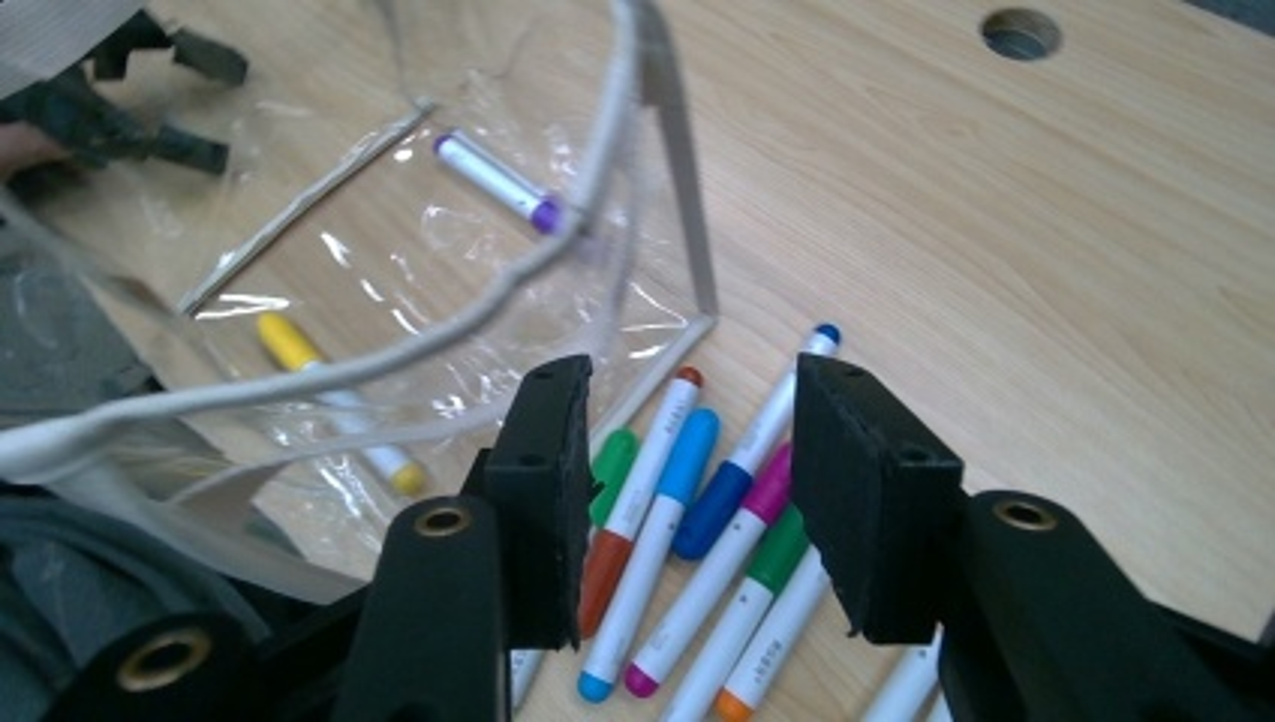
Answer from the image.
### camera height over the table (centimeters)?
It's 30.8 centimeters up.

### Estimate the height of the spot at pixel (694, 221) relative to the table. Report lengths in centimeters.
Its height is 8.4 centimeters.

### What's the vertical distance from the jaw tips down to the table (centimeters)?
The tips are 20.3 centimeters up.

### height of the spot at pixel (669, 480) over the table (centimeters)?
It's 1.5 centimeters up.

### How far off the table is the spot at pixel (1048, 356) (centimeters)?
Its height is 0.0 centimeters.

